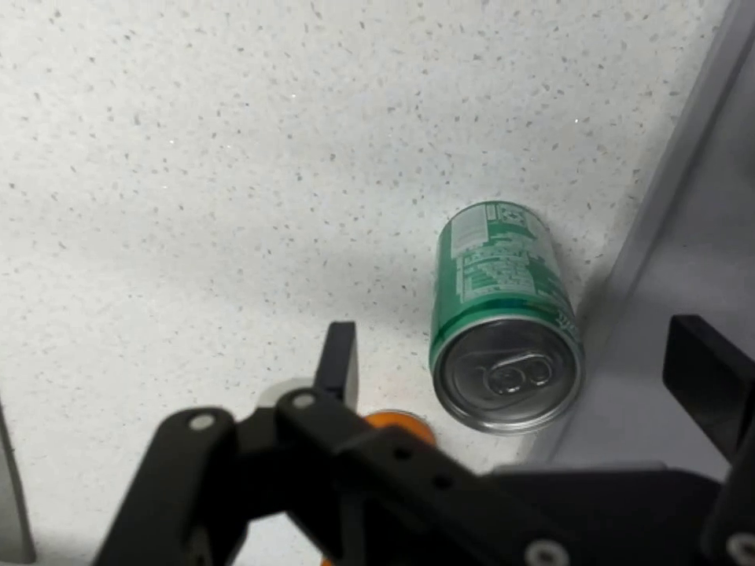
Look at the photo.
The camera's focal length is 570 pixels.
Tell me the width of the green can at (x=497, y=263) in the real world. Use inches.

That'd be about 2.0 inches.

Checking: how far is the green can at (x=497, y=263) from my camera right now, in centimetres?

Around 22.1 centimetres.

